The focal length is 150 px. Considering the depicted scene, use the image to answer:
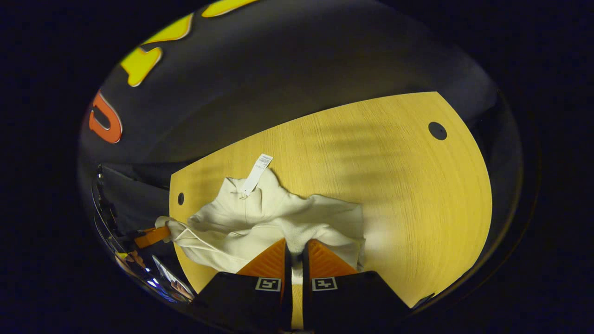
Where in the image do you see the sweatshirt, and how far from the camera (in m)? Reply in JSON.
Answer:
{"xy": [232, 222], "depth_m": 0.320}

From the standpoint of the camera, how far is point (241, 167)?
1.225ft

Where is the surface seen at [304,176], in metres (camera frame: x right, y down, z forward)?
(0.013, 0.014, 0.311)

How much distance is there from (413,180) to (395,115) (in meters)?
0.185

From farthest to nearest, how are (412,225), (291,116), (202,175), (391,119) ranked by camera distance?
1. (202,175)
2. (291,116)
3. (391,119)
4. (412,225)

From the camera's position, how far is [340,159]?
0.297 m

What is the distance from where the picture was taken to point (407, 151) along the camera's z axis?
0.251 meters

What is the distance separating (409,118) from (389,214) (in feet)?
0.865

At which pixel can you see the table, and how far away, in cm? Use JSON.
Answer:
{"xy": [408, 185], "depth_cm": 23.1}

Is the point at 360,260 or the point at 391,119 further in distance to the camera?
the point at 391,119

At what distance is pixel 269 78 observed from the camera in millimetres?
222

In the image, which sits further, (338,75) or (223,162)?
(223,162)

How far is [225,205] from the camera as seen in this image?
1.125 ft

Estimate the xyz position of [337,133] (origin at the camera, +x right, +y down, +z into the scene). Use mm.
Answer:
(89, -96, 319)

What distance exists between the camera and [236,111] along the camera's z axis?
0.296 meters

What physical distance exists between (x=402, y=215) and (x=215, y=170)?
0.500 metres

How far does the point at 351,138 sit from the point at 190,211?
1.807 feet

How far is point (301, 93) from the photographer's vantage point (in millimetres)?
279

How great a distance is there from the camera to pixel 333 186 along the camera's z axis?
0.283 meters
